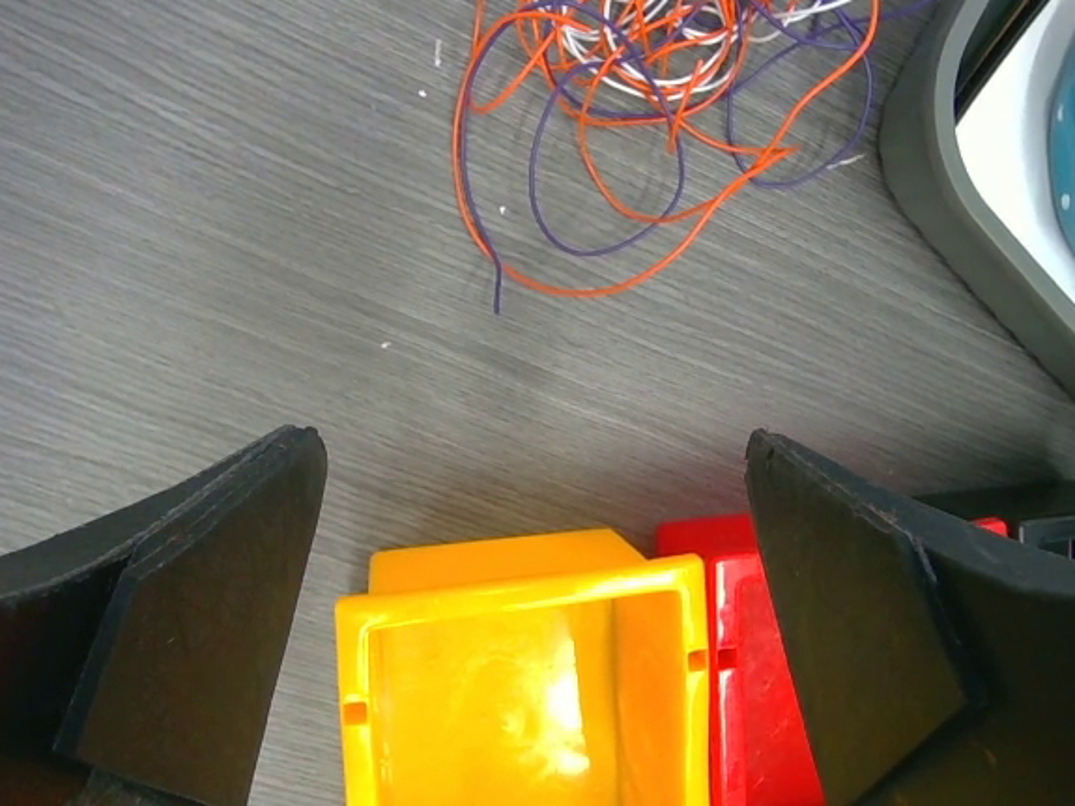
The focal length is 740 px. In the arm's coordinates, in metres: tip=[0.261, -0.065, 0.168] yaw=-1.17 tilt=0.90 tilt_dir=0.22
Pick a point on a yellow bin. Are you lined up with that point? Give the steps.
Yellow bin: pixel (520, 670)
Spot straight below the gripper: (452, 407)
Gap right in the image ≈ 0.029 m
Gap up in the image ≈ -0.111 m
Image right, in the arm's axes = (cos(yaw), sin(yaw)) = (cos(-1.17), sin(-1.17)) = (0.390, -0.921)
Image up, in the arm's axes = (-sin(yaw), cos(yaw)) = (0.921, 0.390)
Move = gap right × image right + gap up × image up = 0.029 × (0.390, -0.921) + (-0.111) × (0.921, 0.390) = (-0.091, -0.070) m
New position = tip + move = (0.261, -0.065) + (-0.091, -0.070) = (0.170, -0.135) m
Length of the move = √((-0.091)² + (-0.070)²) = 0.115 m
Lined up (within 0.02 m)? 0.115 ≥ 0.02, so no
